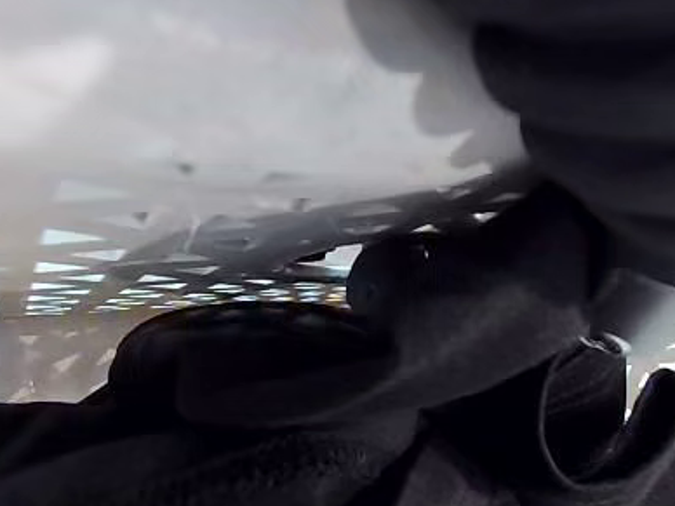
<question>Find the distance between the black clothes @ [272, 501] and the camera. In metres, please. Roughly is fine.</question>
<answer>Somewhere near 0.07 m.</answer>
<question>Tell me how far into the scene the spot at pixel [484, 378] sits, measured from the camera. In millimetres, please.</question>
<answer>I'd estimate 73 mm.</answer>
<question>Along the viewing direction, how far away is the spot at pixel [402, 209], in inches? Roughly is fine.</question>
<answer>Looks like 3 in.</answer>
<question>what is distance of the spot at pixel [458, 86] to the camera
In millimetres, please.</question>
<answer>It's roughly 60 mm from the lens.</answer>
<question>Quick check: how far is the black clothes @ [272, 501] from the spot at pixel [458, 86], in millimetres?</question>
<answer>Around 59 mm, point to point.</answer>
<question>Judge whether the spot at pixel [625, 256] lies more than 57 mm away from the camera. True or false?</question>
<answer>True</answer>
